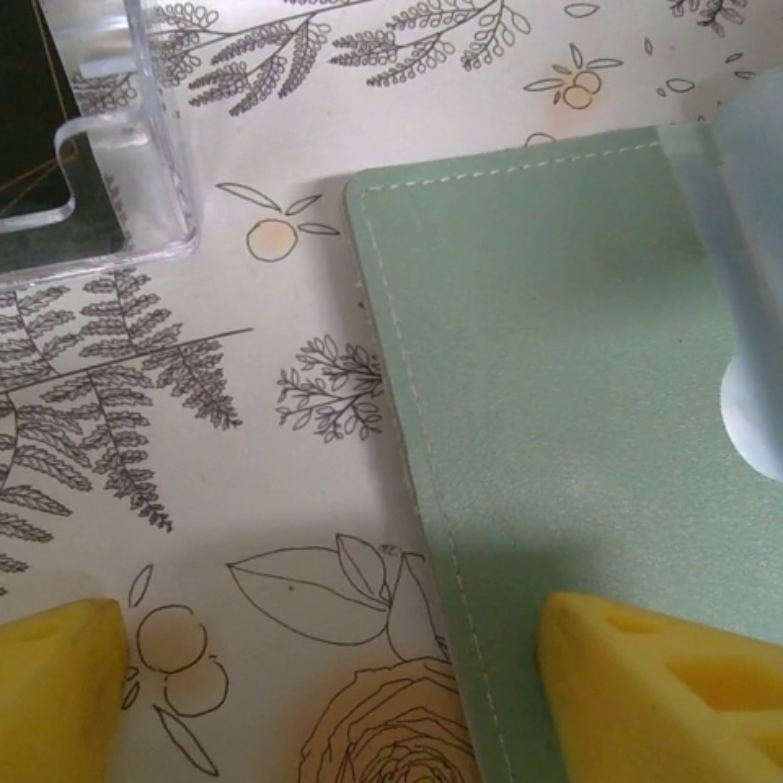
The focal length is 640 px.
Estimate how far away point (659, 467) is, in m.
0.102
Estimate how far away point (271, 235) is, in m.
0.110
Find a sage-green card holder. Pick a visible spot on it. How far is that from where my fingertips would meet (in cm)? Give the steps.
Where the fingertips would meet: pixel (334, 625), depth ≈ 9.4 cm
Sage-green card holder: pixel (550, 314), depth ≈ 10.7 cm
Ahead = object depth − fingertip depth = 10.7 − 9.4 = 1.3 cm
Right of the fingertips ≈ 3.7 cm
Down from the fingertips ≈ -4.8 cm
Straight-line distance = √(ahead² + right² + down²) = √(1.3² + 3.7² + (-4.8)²) = 6.2 cm
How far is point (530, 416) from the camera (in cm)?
10.4
